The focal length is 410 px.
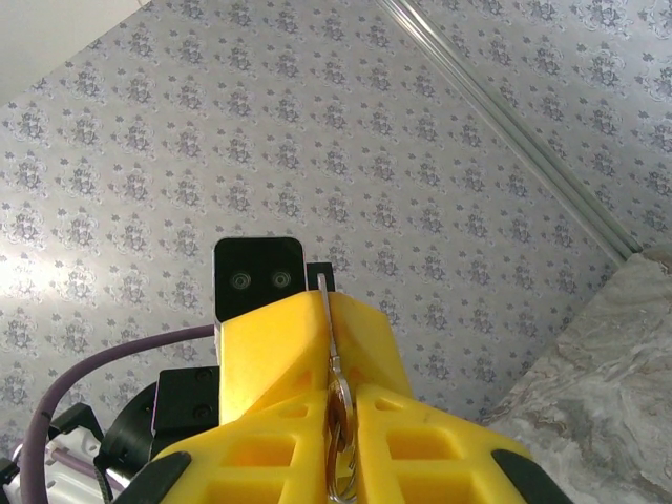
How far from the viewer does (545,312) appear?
0.757 meters

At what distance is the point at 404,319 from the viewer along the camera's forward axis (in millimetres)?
724

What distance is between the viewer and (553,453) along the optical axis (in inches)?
19.70

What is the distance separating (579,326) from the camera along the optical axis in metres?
0.678

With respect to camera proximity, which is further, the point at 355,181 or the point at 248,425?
the point at 355,181

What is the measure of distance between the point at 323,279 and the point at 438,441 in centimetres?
12.8

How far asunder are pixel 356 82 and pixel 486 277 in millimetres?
437

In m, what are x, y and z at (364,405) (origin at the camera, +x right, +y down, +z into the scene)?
(0.005, 0.030, 0.080)

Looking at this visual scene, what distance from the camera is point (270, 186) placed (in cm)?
72.6

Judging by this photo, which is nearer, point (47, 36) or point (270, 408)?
point (270, 408)

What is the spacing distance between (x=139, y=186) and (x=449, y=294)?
57.6 cm

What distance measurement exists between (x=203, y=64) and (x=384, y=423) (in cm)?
80.2

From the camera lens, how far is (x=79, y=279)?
2.187ft

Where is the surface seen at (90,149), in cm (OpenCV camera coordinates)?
(-42.1, -17.6, 69.4)

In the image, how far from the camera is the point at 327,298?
97 millimetres

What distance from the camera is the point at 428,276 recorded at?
29.10 inches

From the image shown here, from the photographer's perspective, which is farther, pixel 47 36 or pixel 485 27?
pixel 47 36
